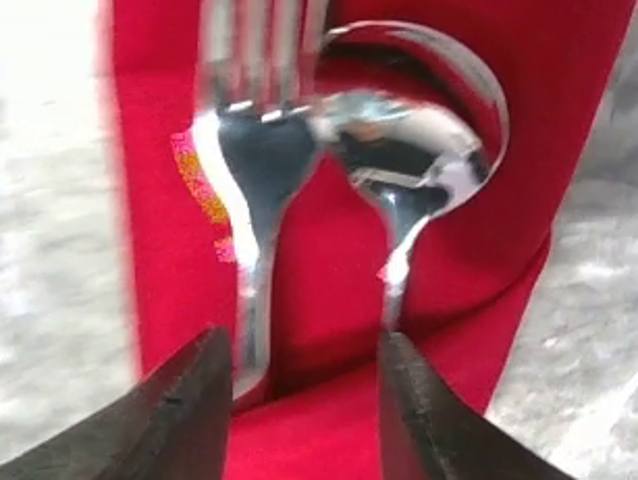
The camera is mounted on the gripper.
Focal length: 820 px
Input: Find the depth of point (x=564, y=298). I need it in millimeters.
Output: about 182 millimeters
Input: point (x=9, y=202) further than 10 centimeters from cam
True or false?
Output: true
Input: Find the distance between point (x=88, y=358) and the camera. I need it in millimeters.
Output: about 219 millimeters
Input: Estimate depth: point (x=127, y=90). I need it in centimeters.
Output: about 15.6 centimeters
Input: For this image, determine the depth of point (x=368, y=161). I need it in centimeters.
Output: about 14.9 centimeters
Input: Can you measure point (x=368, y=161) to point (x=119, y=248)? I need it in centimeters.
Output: about 7.3 centimeters
